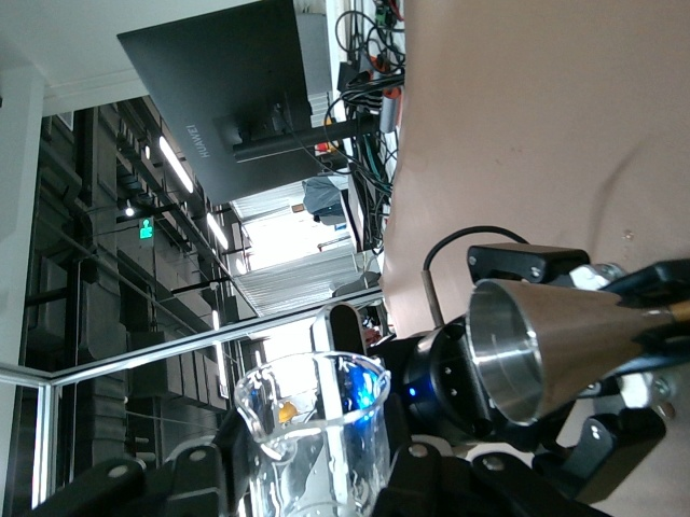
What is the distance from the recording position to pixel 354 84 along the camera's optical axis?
728 mm

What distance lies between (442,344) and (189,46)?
0.761m

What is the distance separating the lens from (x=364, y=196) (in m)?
1.151

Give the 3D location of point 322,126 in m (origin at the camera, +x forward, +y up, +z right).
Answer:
(0.939, 0.302, -0.056)

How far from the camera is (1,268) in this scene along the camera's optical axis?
2611mm

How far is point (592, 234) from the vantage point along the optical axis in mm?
310

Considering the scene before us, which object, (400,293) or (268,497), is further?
(400,293)

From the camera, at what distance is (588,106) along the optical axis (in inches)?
11.07

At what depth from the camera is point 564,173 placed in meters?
0.324

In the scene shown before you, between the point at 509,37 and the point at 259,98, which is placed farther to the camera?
the point at 259,98

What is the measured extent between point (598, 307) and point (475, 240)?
1.323 ft

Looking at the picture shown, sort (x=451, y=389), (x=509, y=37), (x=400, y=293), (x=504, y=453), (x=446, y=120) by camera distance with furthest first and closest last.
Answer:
1. (x=400, y=293)
2. (x=446, y=120)
3. (x=509, y=37)
4. (x=451, y=389)
5. (x=504, y=453)

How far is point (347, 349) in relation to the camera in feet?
0.877

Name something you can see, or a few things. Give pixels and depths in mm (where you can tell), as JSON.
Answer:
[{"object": "glass cup", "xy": [315, 437]}, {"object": "jigger", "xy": [555, 338], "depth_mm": 127}]

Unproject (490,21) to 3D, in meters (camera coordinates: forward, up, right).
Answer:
(0.371, 0.215, 0.127)

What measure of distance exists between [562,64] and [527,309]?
9.75 inches

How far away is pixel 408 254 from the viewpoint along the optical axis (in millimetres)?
932

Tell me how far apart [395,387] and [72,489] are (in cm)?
21.2
